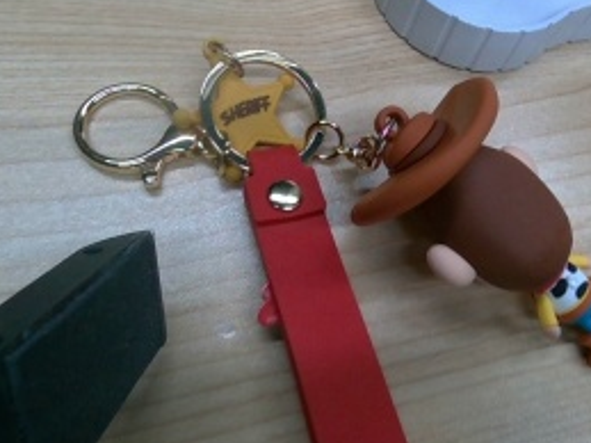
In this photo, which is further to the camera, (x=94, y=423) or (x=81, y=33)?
(x=81, y=33)

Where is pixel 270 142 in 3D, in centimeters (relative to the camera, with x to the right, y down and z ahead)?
(-0.6, -1.9, 11.9)

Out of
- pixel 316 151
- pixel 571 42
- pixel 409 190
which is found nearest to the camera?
pixel 409 190

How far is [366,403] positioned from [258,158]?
57 millimetres

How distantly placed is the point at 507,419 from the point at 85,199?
10.4 cm

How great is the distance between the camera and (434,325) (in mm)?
110

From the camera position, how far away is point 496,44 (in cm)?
12.9

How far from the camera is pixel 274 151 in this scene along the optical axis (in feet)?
0.376

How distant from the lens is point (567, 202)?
0.412ft

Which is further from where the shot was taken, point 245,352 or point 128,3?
point 128,3

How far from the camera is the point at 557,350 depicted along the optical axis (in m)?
0.110

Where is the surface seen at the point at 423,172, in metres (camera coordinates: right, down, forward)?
(0.024, -0.009, 0.091)

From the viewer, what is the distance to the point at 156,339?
89 millimetres

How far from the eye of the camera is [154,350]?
0.304 ft

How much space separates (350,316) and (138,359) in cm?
4.1

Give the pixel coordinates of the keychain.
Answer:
(327, 231)

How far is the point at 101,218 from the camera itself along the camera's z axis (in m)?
0.113

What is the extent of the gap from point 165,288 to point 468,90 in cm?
7.7
